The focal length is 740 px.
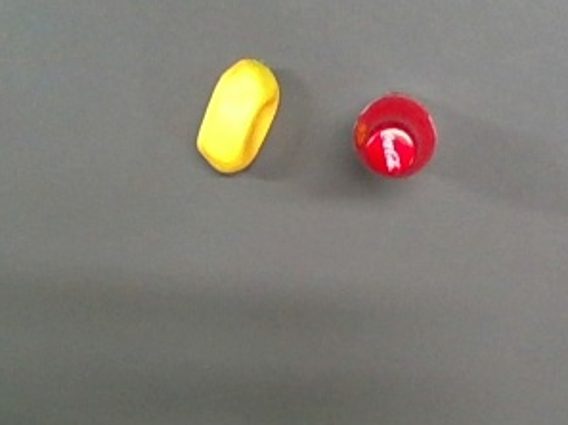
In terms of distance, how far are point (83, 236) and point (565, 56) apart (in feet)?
1.294

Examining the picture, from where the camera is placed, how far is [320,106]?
562 millimetres

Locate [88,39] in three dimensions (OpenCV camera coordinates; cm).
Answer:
(-14.0, -12.6, 58.2)

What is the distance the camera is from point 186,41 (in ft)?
1.871

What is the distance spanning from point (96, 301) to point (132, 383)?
7.5 centimetres

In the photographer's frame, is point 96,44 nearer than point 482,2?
No

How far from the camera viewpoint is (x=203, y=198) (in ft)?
1.935

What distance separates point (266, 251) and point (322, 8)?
0.187 metres

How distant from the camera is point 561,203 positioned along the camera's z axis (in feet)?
1.790

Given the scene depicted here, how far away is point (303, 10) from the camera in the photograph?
0.552 metres

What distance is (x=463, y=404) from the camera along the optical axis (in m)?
0.587

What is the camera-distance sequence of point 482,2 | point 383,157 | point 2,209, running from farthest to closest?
1. point 2,209
2. point 482,2
3. point 383,157

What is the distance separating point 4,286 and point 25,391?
3.60 inches

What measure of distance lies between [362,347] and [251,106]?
210 mm

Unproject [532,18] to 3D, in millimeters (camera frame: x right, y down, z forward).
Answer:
(180, -141, 526)

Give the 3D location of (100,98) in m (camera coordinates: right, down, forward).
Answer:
(-0.134, -0.084, 0.588)

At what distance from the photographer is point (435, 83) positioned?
1.789 ft

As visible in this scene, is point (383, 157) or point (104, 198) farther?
point (104, 198)

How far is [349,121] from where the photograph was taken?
561mm

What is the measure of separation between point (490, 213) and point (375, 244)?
0.303 ft

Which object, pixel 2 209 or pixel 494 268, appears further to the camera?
pixel 2 209

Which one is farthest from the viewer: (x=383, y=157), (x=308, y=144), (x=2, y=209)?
(x=2, y=209)

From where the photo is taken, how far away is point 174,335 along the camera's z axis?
24.21 inches
